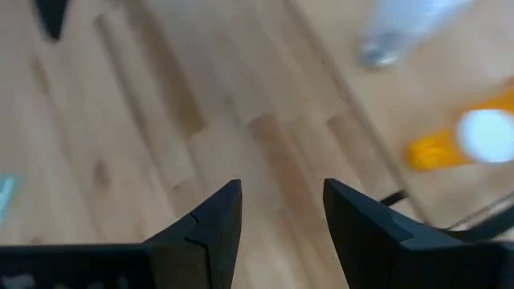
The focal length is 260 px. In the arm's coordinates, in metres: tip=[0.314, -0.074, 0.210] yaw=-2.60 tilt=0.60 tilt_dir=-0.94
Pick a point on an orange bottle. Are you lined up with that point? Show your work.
Orange bottle: at (450, 144)
Going straight down, the gripper lands at: (281, 201)
Error right in the image ≈ 0.090 m
Error up in the image ≈ 0.026 m
Image right, in the arm's axes = (cos(yaw), sin(yaw)) = (cos(-2.60), sin(-2.60)) = (-0.857, -0.516)
Image up, in the arm's axes = (-sin(yaw), cos(yaw)) = (0.516, -0.857)
Move = error right × image right + error up × image up = 0.090 × (-0.857, -0.516) + 0.026 × (0.516, -0.857) = (-0.064, -0.069) m
Target = tip + move = (0.314, -0.074) + (-0.064, -0.069) = (0.250, -0.143) m
Distance to move = √((-0.064)² + (-0.069)²) = 0.094 m
Lined up (within 0.02 m)? 0.094 ≥ 0.02, so no
